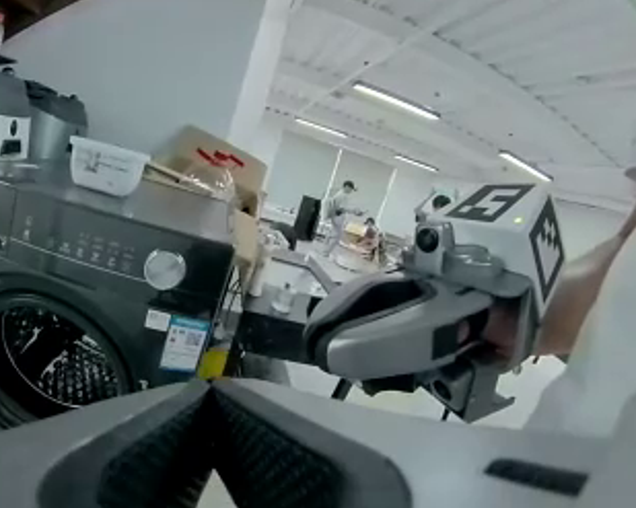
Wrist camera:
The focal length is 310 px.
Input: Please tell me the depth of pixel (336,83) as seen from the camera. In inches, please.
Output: 156.5 inches
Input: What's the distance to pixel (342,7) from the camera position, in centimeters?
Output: 221.7 centimeters
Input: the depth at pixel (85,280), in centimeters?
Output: 40.8 centimeters
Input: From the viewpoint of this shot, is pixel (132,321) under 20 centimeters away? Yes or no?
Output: no
